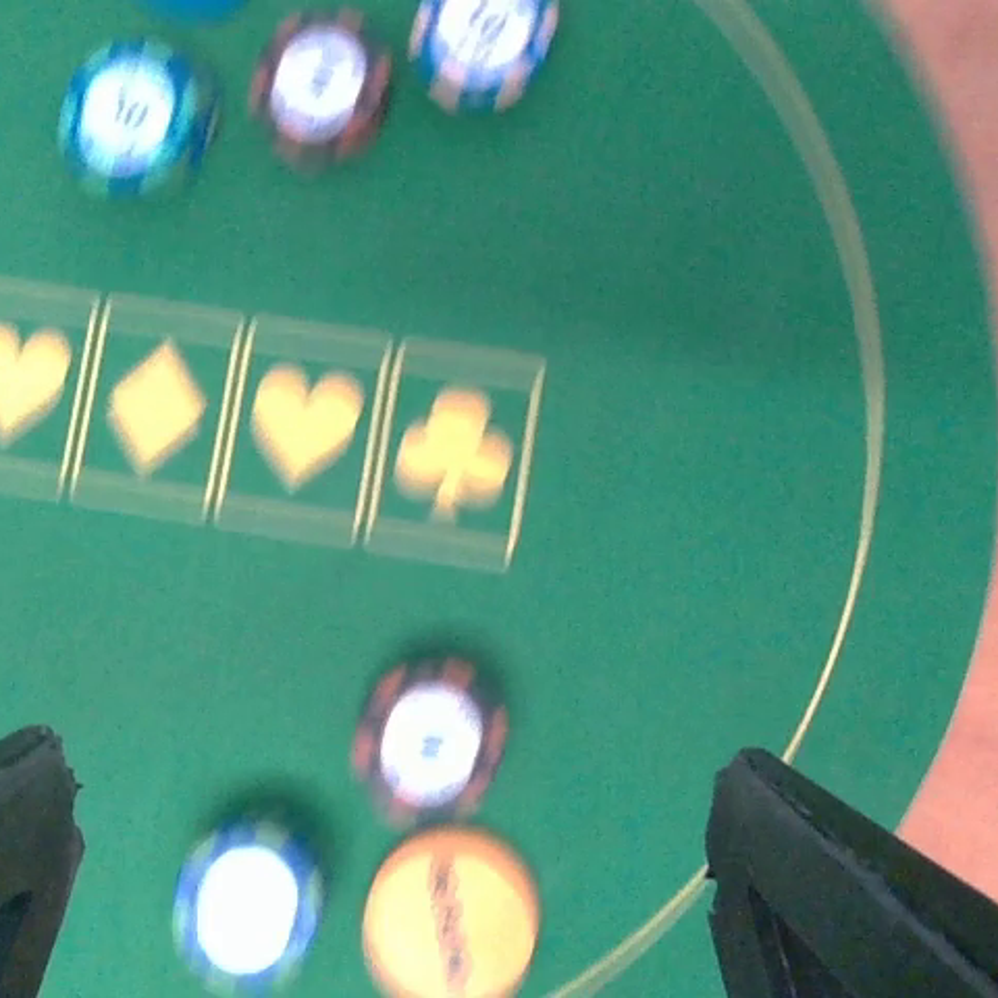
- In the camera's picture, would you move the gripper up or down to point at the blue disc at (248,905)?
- Down, in its own frame.
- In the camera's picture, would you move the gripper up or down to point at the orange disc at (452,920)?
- Down, in its own frame.
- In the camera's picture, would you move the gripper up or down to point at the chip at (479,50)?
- Up, in its own frame.
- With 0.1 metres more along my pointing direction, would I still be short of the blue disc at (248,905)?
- No
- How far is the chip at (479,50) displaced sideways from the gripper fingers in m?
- Roughly 0.021 metres to the right for the chip at (479,50).
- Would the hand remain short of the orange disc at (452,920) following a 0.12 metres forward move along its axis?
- No
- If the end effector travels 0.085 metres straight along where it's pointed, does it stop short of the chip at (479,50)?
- Yes
